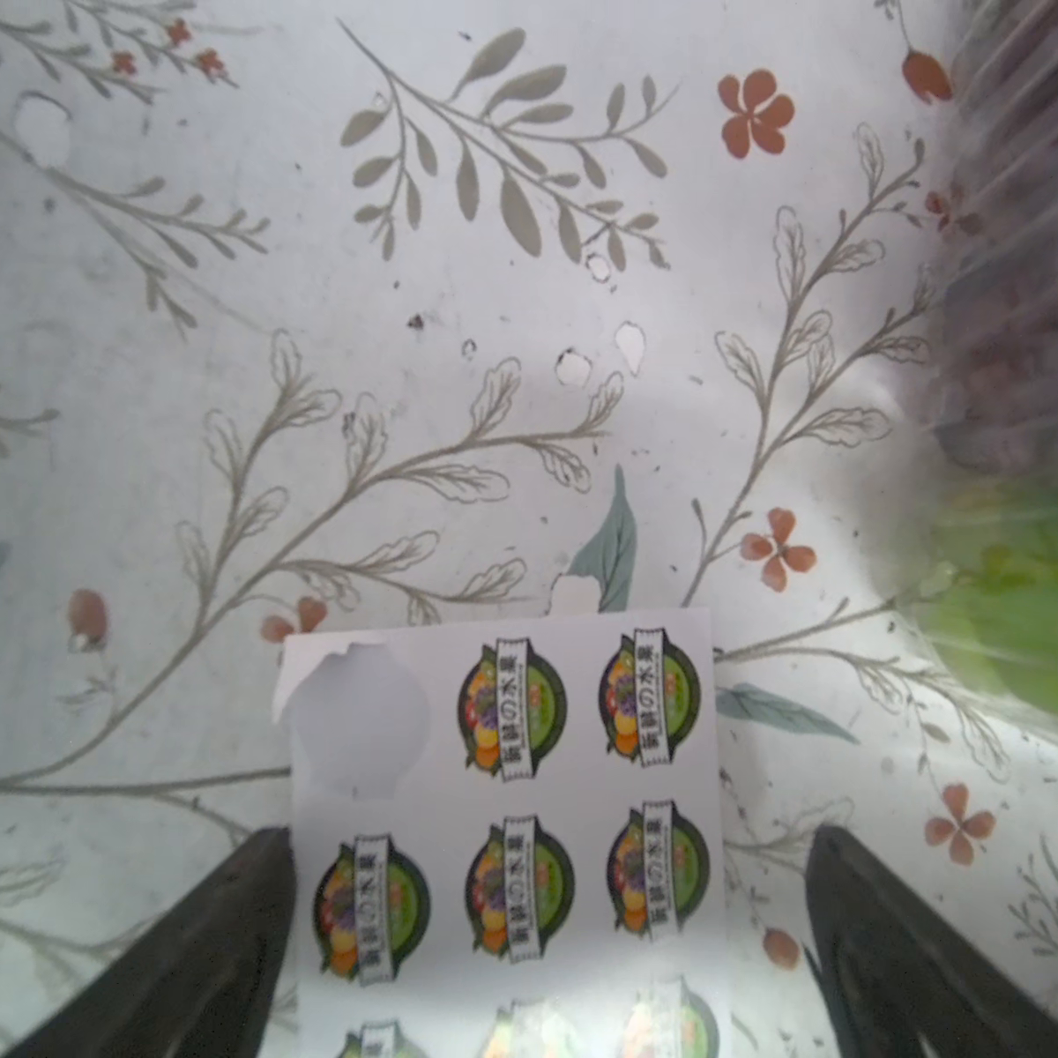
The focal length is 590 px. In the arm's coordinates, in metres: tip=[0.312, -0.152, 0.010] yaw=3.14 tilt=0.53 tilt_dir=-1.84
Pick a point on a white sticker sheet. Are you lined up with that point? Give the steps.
White sticker sheet: pixel (509, 824)
Spot straight below the gripper: (561, 842)
Offset right in the image: about -0.008 m
Offset up in the image: about 0.003 m
Image right, in the arm's axes = (cos(yaw), sin(yaw)) = (cos(3.14), sin(3.14)) = (-1.000, 0.002)
Image up, in the arm's axes = (-sin(yaw), cos(yaw)) = (-0.002, -1.000)
Move = offset right * image right + offset up * image up = -0.008 * (-1.000, 0.002) + 0.003 * (-0.002, -1.000) = (0.008, -0.003) m
Goal = tip + move = (0.312, -0.152) + (0.008, -0.003) = (0.320, -0.155) m
Distance to move = sqrt(0.008^2 + (-0.003)^2) = 0.009 m
Lined up (within 0.02 m)? 0.009 < 0.02, so yes
